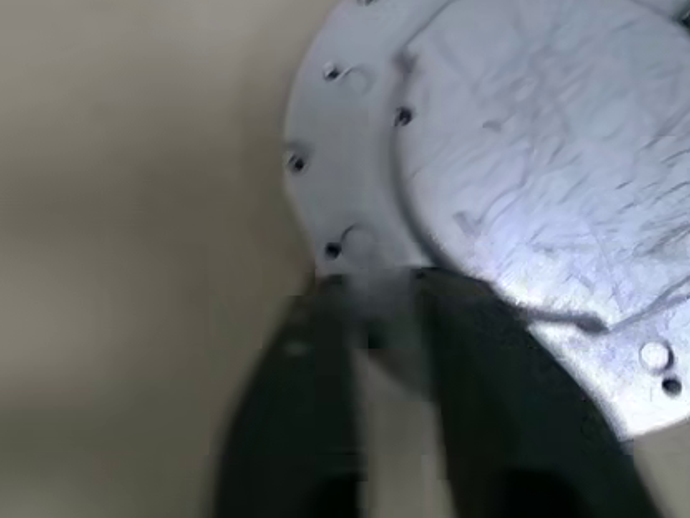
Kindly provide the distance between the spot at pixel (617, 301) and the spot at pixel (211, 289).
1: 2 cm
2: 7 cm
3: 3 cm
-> 2
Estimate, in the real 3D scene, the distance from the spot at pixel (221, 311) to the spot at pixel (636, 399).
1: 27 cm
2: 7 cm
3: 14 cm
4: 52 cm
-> 2
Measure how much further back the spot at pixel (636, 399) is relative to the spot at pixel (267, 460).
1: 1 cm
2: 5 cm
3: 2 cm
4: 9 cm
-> 2
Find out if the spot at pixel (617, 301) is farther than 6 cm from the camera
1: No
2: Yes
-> 2
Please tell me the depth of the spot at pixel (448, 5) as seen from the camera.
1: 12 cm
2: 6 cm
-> 1
